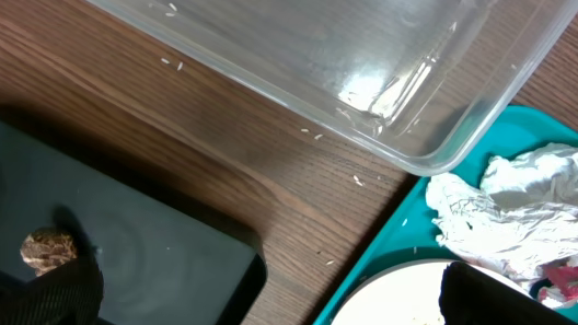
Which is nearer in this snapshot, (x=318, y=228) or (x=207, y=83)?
(x=207, y=83)

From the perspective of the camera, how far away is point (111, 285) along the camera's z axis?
0.318 m

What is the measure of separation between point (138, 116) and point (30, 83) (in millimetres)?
91

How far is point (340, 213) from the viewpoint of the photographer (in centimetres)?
30.1

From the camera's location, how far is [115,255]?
0.310 metres

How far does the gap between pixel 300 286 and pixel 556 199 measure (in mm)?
208

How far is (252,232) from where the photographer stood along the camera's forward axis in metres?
0.305

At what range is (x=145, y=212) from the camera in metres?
0.299

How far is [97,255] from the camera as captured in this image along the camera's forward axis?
31.0 cm

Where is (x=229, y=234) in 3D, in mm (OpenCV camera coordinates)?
(-47, 56, 277)

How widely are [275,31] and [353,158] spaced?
11.6 centimetres

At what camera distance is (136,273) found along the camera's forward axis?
31.5cm

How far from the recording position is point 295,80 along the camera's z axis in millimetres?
270

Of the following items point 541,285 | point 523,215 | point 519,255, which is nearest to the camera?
point 523,215

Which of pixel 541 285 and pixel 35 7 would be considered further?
pixel 541 285

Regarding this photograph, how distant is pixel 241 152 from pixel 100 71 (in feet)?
0.421

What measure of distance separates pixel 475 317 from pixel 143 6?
0.275 meters

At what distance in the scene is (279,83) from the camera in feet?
0.890

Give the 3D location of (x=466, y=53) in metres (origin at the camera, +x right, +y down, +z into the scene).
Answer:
(0.131, -0.081, 0.264)

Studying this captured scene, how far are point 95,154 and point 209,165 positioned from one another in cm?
9.6

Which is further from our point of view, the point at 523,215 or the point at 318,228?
the point at 318,228

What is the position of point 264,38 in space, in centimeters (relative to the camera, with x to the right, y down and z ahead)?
(-1.9, -9.3, 26.2)

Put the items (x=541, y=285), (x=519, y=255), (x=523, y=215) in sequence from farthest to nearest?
(x=541, y=285)
(x=519, y=255)
(x=523, y=215)
